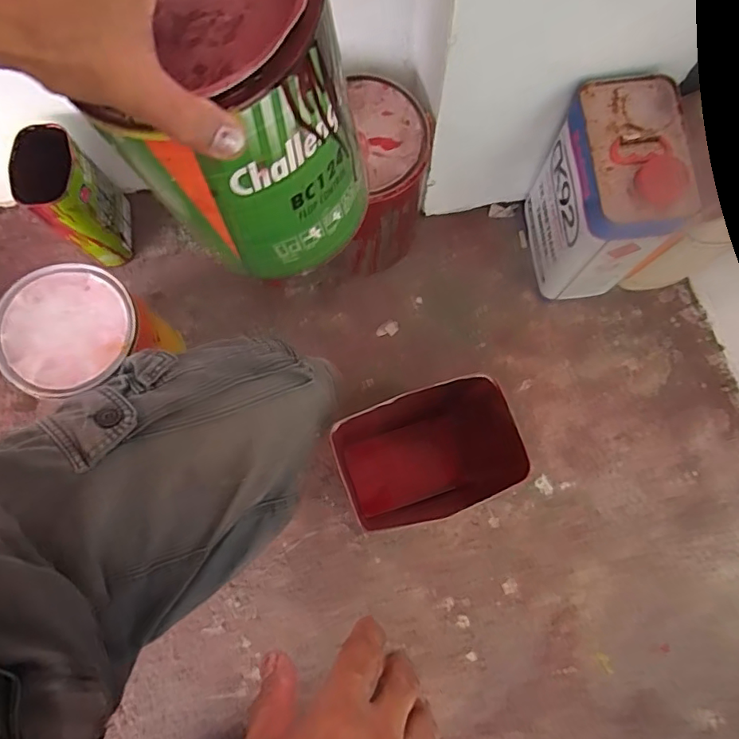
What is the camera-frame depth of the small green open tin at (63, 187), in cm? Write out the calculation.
Edge pixels: (15, 137), (129, 261)
Actual size across the line of sight ≈ 22.8 cm
Size in the image = sqrt((129 - 15)^2 + (261 - 137)^2) = 168 px
Focal length ≈ 510 px
Distance = focal length * actual size / size in the image = 510 * 22.8 / 168 = 69.2 cm
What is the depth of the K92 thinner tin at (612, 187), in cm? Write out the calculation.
Edge pixels: (605, 78), (605, 293)
Actual size across the line of sight ≈ 26.9 cm
Size in the image = 293 - 78 = 215 px
Distance = focal length * actual size / size in the image = 510 * 26.9 / 215 = 63.8 cm
